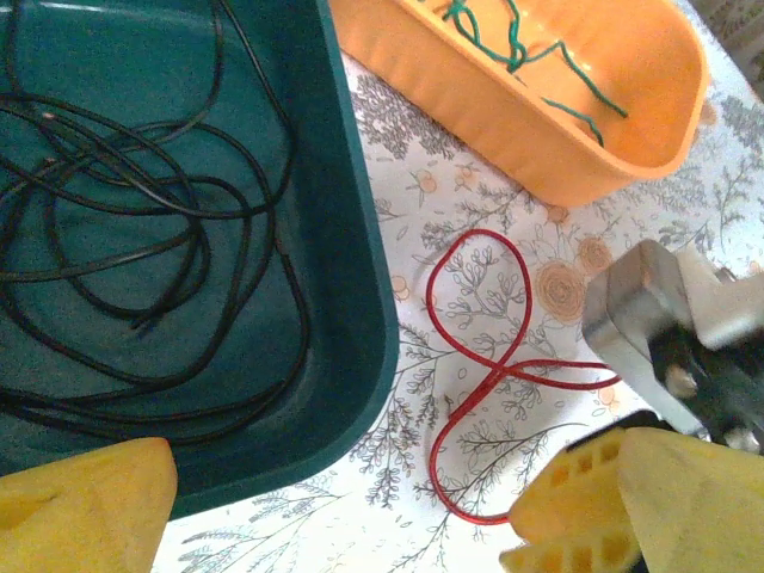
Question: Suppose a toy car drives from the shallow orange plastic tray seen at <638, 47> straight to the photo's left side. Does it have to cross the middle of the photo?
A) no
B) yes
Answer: B

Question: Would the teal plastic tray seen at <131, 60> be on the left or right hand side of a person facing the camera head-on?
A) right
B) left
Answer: A

